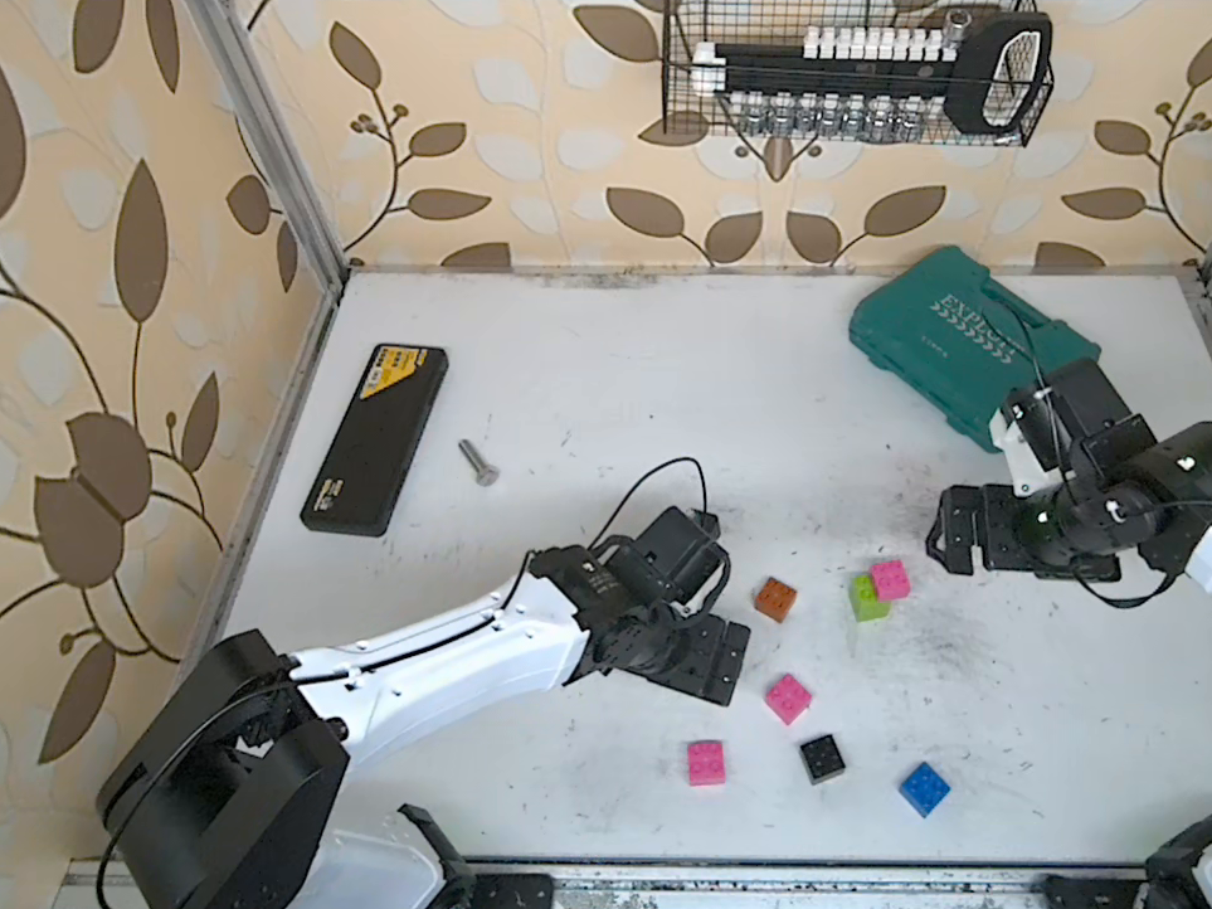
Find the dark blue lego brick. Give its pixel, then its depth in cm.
(923, 790), 81.3 cm
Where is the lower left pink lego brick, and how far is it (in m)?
(707, 759), 0.823 m
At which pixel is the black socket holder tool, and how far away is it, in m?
(992, 74), 0.856 m
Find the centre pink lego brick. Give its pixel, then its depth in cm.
(788, 698), 86.9 cm
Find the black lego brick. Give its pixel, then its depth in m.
(821, 756), 0.825 m
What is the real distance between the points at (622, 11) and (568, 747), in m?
0.735
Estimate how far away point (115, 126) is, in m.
0.834
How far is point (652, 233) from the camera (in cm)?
122.9
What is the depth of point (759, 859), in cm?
79.9
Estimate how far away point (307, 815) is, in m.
0.425
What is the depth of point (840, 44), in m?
0.829
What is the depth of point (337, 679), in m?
0.471
